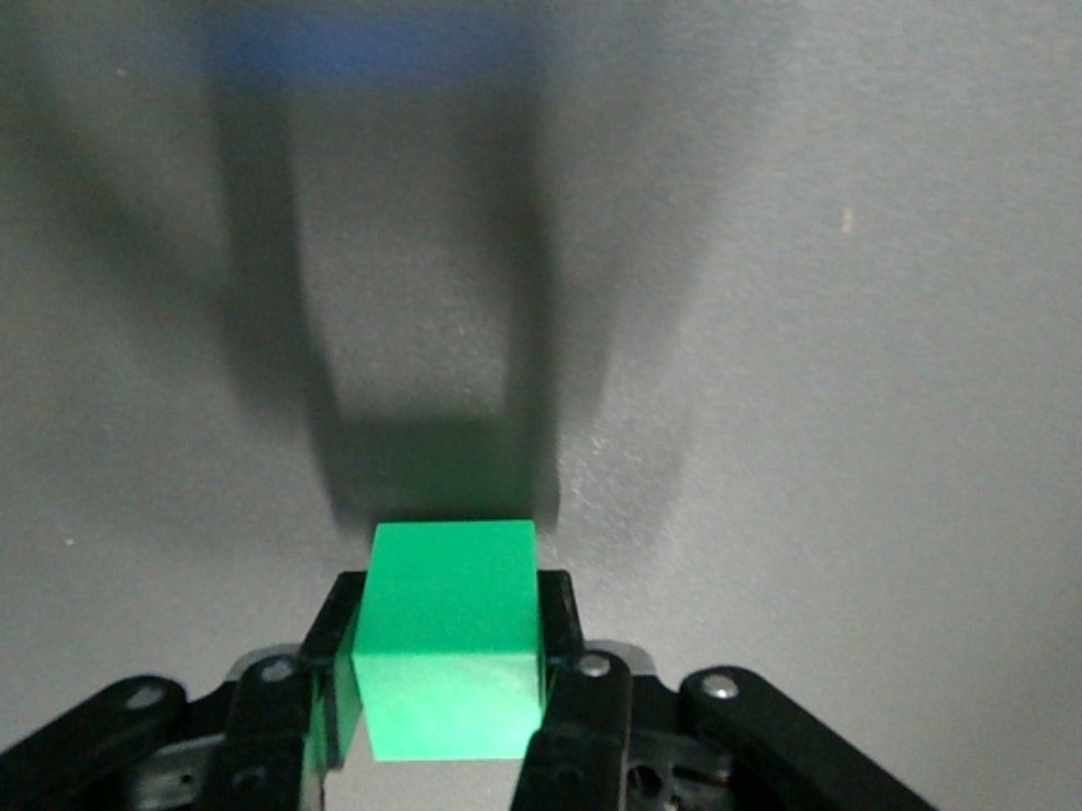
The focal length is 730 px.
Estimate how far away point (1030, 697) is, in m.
0.193
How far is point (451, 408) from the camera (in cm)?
14.5
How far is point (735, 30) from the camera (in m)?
0.107
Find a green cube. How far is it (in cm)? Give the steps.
Position in the image: (447, 643)
Edge pixels: (447, 524), (447, 759)
Span in the image = 759 − 524 = 235 px
Actual span ≈ 4.7 cm
Distance from the camera = focal length × actual span ÷ span in the image = 730 × 4.7 ÷ 235 = 14.6 cm
